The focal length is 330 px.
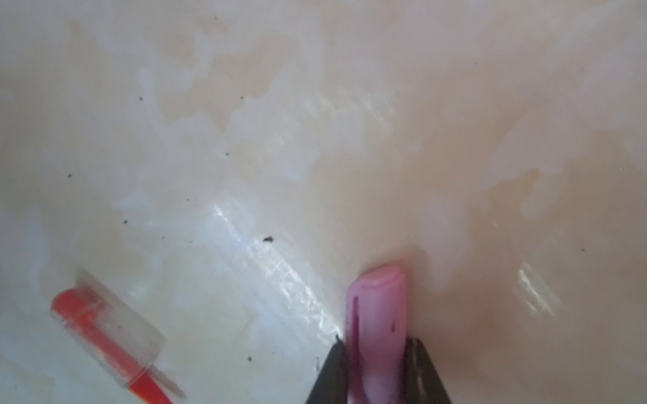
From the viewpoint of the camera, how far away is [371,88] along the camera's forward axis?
8.4 cm

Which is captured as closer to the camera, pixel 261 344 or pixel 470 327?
pixel 470 327

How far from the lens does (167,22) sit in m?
0.097

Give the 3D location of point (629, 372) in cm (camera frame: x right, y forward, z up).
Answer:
(8.2, 8.0, -4.3)

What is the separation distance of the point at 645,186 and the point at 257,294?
0.110m

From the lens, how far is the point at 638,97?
6.5 centimetres

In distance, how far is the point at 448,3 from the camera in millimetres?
73

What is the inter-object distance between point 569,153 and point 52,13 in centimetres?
15.2

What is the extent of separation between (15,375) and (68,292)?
5.1 centimetres

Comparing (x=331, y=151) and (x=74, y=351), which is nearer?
(x=331, y=151)

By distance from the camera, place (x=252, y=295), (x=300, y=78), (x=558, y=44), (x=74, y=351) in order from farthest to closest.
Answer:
(x=74, y=351) > (x=252, y=295) > (x=300, y=78) > (x=558, y=44)

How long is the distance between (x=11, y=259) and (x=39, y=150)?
41mm

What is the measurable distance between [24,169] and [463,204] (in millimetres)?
142

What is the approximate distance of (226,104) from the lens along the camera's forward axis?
9.8cm

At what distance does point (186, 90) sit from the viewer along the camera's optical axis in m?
0.101

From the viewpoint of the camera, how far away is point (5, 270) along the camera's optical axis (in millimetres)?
139

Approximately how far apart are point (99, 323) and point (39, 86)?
7.5 centimetres

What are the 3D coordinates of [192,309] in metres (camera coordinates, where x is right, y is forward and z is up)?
(-0.041, 0.119, -0.032)

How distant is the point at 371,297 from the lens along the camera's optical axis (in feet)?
0.290

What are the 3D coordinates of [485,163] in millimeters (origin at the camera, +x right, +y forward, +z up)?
(42, 79, 10)

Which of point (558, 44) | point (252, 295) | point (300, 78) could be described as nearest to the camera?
point (558, 44)

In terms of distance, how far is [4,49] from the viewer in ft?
0.383

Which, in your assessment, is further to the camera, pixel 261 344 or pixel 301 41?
pixel 261 344
